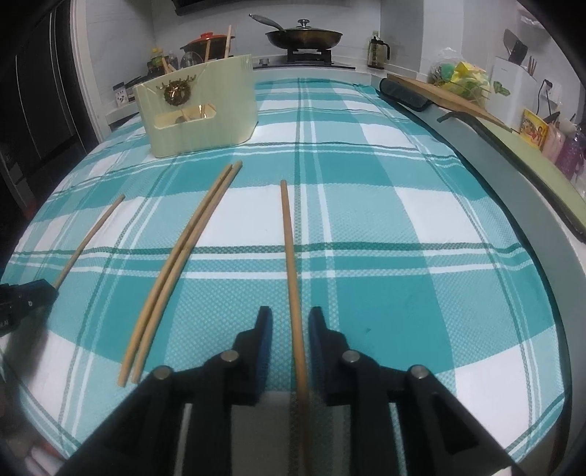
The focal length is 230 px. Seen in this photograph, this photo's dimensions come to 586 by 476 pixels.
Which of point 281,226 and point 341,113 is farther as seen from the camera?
point 341,113

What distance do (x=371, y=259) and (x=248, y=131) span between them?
0.799ft

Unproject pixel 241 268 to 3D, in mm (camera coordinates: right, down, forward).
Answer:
(-33, 10, 152)

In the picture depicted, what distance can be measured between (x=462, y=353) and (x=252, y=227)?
178 mm

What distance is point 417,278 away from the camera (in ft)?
0.45

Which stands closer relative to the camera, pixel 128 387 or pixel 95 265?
pixel 128 387

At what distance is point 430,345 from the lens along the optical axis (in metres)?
0.11

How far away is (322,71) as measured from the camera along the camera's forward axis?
537mm

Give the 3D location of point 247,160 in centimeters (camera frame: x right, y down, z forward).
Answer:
(-4.9, -10.8, 24.4)

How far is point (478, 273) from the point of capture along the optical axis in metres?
0.14

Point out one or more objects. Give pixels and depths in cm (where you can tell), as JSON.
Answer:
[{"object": "pan", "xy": [304, 36]}, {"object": "single chopstick", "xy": [290, 263], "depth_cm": 15.1}, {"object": "cutting board", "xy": [439, 95], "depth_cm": 25.9}]

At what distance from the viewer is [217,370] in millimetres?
68

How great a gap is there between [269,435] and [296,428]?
14 mm

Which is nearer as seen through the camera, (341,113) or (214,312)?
(214,312)

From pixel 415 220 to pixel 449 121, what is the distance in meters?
0.25

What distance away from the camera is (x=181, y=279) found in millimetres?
147

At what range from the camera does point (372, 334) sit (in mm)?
118

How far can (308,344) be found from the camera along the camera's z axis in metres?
0.12
